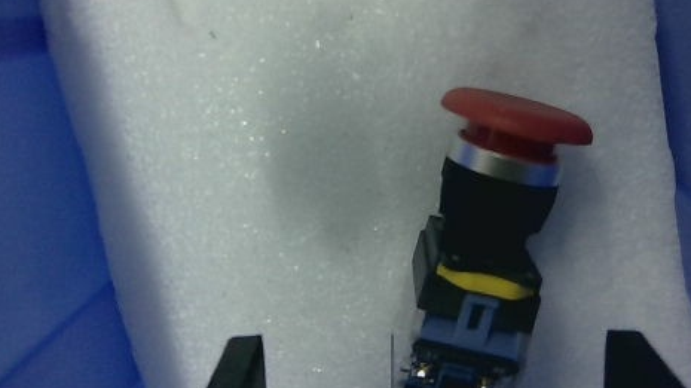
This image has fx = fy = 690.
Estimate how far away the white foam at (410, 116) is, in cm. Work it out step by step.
Physical size ≈ 17.4 cm
Endpoints: (87, 158), (657, 85)
Size in pixels = √((657 − 87)² + (158 − 85)²) = 575 px
Depth = focal length × physical size / size in pixels = 690 × 17.4 / 575 = 20.9 cm
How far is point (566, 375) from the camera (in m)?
0.22
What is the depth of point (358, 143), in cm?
21.1
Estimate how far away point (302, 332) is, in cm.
22.3
